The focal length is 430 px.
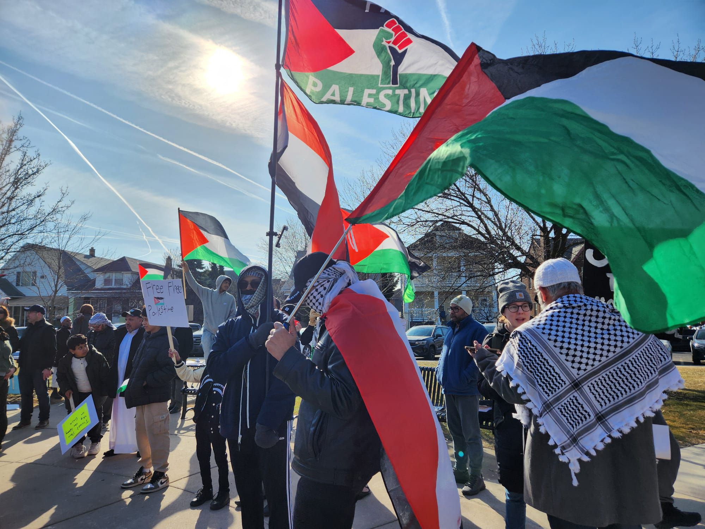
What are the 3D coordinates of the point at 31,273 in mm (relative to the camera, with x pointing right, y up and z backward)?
(-19003, -533, -25750)

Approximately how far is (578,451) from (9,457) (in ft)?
23.0

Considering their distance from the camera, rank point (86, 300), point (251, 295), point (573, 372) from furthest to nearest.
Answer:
point (86, 300) > point (251, 295) > point (573, 372)

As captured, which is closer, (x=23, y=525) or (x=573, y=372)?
(x=573, y=372)

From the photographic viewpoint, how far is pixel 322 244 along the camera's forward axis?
330cm

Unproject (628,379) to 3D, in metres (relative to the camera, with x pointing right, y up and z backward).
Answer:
(1.32, -0.55, -2.07)

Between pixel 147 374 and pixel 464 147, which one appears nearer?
pixel 464 147

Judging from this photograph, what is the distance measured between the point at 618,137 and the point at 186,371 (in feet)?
14.1

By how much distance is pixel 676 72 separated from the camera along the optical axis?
6.99 feet

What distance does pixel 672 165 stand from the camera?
6.99ft

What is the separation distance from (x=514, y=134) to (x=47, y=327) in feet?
28.0

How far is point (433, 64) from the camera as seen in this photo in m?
3.97

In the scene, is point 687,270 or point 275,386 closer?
point 687,270

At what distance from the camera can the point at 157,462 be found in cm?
474

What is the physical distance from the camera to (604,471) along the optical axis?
209 centimetres

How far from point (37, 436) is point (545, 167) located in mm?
8143

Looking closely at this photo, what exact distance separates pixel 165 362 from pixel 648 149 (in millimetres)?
4745

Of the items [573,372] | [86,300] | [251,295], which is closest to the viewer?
[573,372]

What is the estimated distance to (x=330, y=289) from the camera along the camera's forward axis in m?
2.43

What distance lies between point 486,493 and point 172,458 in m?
3.95

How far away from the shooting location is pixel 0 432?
5980mm

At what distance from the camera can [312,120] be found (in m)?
3.85

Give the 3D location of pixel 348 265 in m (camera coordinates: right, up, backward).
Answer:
(-0.02, 0.00, -2.58)
